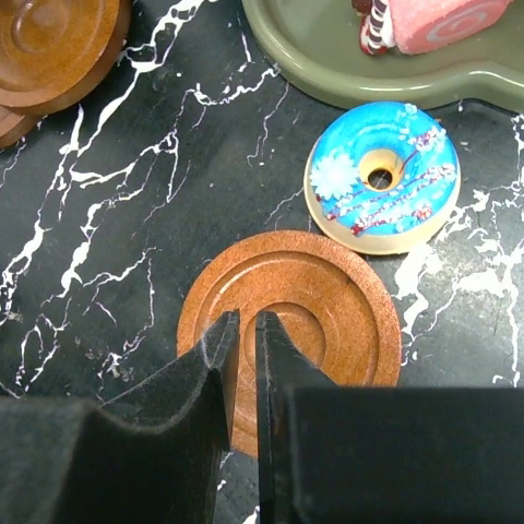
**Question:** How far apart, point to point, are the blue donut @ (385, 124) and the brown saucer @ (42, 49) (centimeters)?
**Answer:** 21.5 centimeters

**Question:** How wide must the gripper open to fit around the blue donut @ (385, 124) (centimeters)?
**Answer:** 6.0 centimeters

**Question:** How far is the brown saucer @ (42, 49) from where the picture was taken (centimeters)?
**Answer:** 28.3 centimeters

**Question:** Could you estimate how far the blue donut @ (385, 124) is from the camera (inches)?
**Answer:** 8.1 inches

